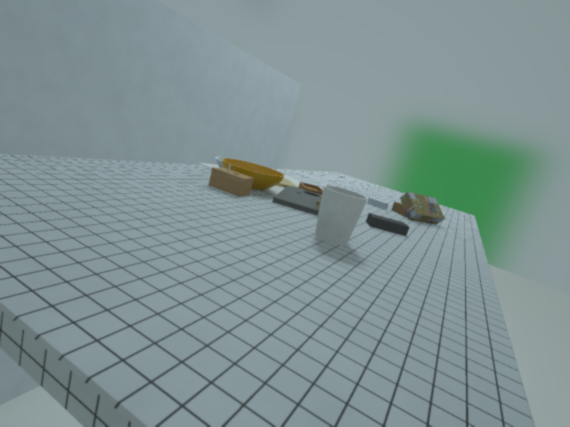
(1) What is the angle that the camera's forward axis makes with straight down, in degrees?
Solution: 77°
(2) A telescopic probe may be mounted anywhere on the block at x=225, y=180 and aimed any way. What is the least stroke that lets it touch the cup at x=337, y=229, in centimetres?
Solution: 17 cm
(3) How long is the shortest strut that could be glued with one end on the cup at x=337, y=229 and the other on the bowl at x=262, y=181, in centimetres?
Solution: 19 cm
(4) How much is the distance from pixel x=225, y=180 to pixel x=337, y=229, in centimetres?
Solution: 26 cm
